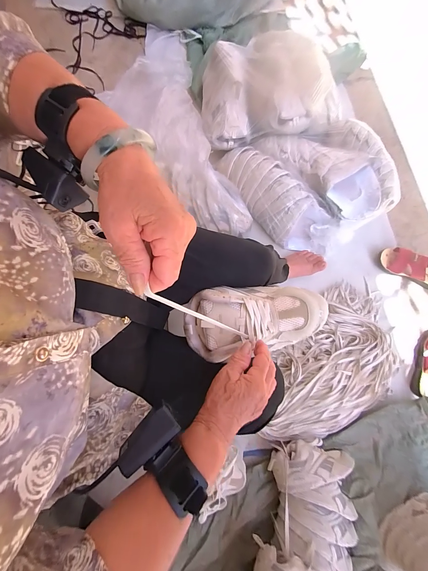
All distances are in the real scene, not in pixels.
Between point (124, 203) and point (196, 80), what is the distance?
0.963 metres

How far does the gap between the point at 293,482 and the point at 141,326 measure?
0.616 m

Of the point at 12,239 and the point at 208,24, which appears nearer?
the point at 12,239

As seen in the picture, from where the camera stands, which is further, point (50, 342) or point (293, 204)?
point (293, 204)

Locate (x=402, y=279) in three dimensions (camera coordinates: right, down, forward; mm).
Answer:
(642, -35, 927)

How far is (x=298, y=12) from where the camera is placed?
3.235 feet

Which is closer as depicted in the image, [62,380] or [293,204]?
[62,380]

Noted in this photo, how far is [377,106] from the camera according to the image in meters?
1.026

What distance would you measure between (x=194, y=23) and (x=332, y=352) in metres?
1.276

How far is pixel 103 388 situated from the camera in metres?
0.262

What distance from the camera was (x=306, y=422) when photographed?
744mm

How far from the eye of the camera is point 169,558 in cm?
23.8

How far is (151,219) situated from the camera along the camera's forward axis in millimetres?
165

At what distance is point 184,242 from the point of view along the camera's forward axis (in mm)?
180

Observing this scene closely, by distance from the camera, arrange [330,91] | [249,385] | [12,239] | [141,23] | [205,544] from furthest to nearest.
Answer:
[141,23] > [330,91] > [205,544] > [249,385] > [12,239]

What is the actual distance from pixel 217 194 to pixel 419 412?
0.859 metres

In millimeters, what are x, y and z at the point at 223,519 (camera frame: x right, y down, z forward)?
(15, 581, 704)

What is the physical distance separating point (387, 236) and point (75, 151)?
3.292 feet

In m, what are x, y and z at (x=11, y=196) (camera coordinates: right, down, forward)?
(-0.149, -0.066, 0.164)

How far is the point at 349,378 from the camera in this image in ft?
2.444

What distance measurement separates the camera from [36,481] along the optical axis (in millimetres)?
165

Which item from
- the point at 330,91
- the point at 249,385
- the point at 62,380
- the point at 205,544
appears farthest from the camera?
the point at 330,91

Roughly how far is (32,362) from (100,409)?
0.135 meters
